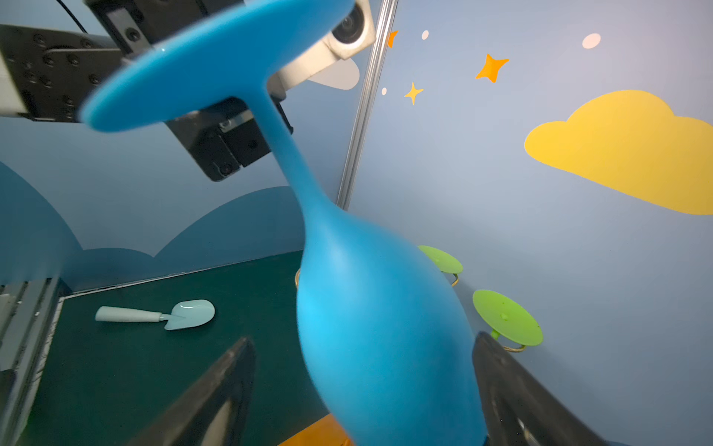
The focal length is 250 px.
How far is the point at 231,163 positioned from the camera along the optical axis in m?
0.161

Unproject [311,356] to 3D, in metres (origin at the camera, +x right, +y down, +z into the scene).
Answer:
(-0.019, 0.057, 0.100)

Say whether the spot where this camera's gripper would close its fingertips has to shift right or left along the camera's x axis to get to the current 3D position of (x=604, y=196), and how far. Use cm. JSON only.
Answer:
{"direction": "right", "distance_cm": 39.1}

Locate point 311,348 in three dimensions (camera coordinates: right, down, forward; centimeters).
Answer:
(-1.9, 5.4, 9.9)

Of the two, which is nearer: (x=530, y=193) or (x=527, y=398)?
(x=527, y=398)

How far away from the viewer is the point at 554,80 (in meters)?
0.433

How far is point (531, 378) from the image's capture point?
7.0 cm

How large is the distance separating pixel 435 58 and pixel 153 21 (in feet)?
2.046

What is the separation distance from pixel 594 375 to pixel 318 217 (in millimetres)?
597

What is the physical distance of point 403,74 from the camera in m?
0.701

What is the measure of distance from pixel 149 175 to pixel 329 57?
62.2 centimetres

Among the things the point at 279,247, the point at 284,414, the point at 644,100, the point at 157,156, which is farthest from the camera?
the point at 279,247

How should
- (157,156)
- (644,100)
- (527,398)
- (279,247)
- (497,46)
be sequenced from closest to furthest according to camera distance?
(527,398)
(644,100)
(497,46)
(157,156)
(279,247)

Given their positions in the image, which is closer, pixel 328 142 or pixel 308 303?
pixel 308 303

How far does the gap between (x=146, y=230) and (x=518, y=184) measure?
33.82 inches

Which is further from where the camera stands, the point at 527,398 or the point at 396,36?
the point at 396,36

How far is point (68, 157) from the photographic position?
495 millimetres

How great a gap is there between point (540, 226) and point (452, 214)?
17.8 cm

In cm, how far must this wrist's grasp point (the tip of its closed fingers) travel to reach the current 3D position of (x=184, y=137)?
13.6

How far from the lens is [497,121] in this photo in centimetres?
51.2

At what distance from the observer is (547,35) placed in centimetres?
43.8

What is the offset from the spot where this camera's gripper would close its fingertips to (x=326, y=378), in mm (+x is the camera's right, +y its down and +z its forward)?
(-11, 12, 1)

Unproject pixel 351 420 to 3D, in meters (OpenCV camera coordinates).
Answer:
(-0.003, 0.076, 0.094)

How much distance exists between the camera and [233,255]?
774 mm

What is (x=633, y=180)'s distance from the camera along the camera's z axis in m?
0.371

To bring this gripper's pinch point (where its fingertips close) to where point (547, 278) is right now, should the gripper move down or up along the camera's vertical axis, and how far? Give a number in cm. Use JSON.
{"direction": "down", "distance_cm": 8.0}

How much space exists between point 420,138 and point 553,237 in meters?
0.360
